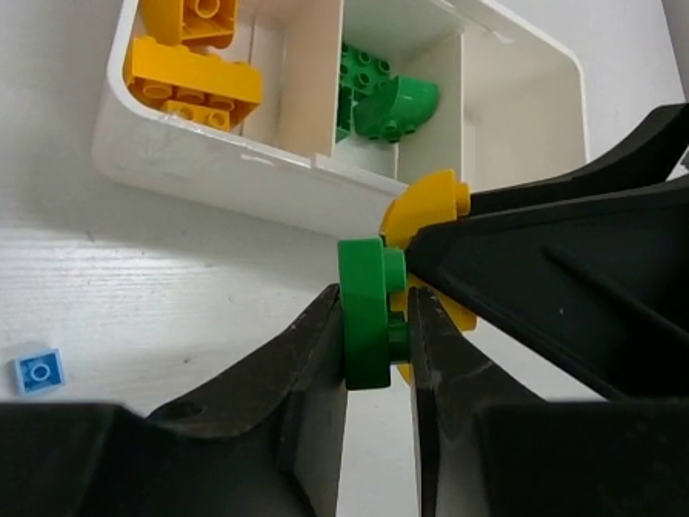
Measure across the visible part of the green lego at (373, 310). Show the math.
Actual span ≈ 3.1 cm
Edge pixels: (370, 237), (378, 386)
Span in pixels = sqrt((378 - 370)^2 + (386 - 237)^2) = 149 px
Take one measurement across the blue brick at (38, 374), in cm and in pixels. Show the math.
Actual span ≈ 1.6 cm
Edge pixels: (34, 354), (43, 391)
Span in pixels = sqrt((43 - 34)^2 + (391 - 354)^2) = 38 px
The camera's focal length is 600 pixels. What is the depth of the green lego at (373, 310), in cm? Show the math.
Distance from the camera = focal length * actual span / span in pixels = 600 * 3.1 / 149 = 12.5 cm
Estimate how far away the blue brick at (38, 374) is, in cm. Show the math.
Distance from the camera = focal length * actual span / span in pixels = 600 * 1.6 / 38 = 25.3 cm
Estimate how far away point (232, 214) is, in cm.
32.1
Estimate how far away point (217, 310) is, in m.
0.304
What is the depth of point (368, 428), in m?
0.344
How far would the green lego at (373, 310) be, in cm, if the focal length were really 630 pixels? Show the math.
Distance from the camera = focal length * actual span / span in pixels = 630 * 3.1 / 149 = 13.1 cm
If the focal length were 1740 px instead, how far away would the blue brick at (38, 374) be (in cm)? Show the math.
Distance from the camera = focal length * actual span / span in pixels = 1740 * 1.6 / 38 = 73.3 cm
